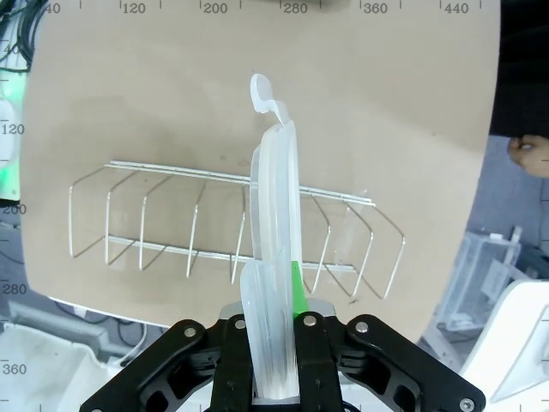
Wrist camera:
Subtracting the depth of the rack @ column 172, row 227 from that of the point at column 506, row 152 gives 97.9 cm.
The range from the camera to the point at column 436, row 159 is 35.0 cm.
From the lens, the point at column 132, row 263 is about 34.4 cm away.
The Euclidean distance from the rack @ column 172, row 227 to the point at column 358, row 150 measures 22.4 cm.
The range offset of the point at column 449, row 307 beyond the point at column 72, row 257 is 101.9 cm.
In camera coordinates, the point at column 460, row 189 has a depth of 36.6 cm.
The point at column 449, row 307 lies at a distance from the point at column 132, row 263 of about 151.1 cm.
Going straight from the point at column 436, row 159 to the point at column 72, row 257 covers 47.2 cm.
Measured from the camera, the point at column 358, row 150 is 33.7 cm away.
